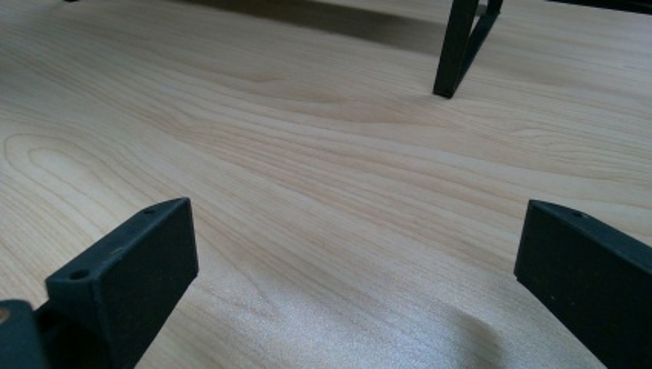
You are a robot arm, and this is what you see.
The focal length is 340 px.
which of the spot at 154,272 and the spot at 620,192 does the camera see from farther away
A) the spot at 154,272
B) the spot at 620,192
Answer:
B)
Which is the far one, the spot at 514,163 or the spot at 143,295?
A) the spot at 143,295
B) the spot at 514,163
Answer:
B)
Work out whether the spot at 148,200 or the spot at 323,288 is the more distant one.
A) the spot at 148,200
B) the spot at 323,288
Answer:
A)
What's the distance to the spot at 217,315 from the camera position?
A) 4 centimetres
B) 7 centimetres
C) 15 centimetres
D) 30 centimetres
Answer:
C)
